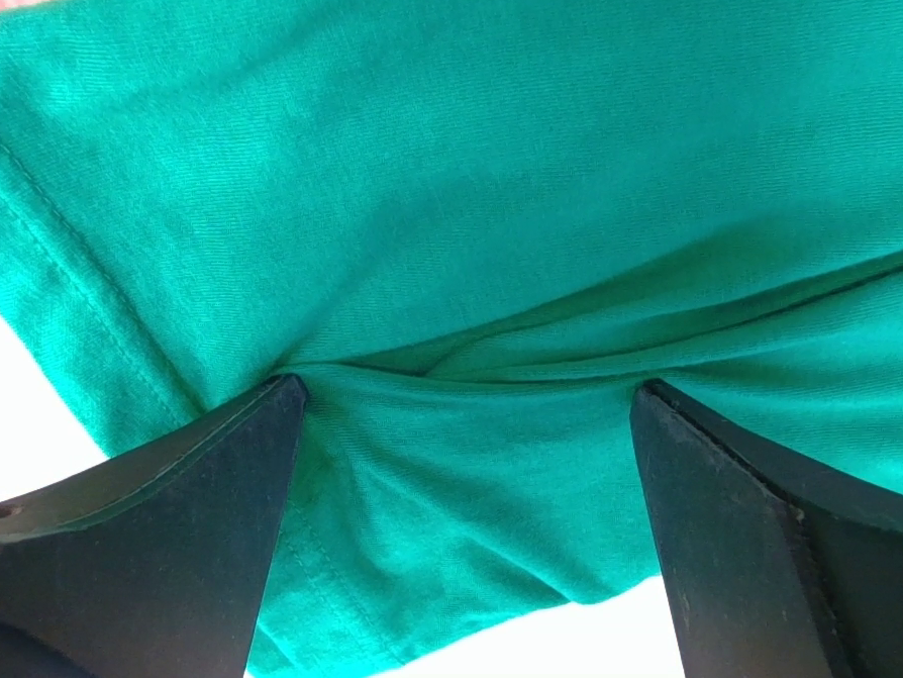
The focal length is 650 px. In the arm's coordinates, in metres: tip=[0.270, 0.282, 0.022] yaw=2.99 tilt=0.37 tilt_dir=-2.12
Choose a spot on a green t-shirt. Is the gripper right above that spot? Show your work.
Green t-shirt: at (485, 185)
Going straight down, the gripper lands at: (462, 390)
Gap right in the image ≈ 0.006 m
Gap up in the image ≈ 0.047 m
Image right, in the arm's axes = (cos(yaw), sin(yaw)) = (cos(2.99), sin(2.99)) = (-0.989, 0.151)
Image up, in the arm's axes = (-sin(yaw), cos(yaw)) = (-0.151, -0.989)
Move = gap right · image right + gap up · image up = 0.006 · (-0.989, 0.151) + 0.047 · (-0.151, -0.989) = (-0.013, -0.046) m
New position = tip + move = (0.270, 0.282) + (-0.013, -0.046) = (0.257, 0.236) m
Distance to move = √((-0.013)² + (-0.046)²) = 0.048 m
Lined up (within 0.02 m)? 0.048 ≥ 0.02, so no
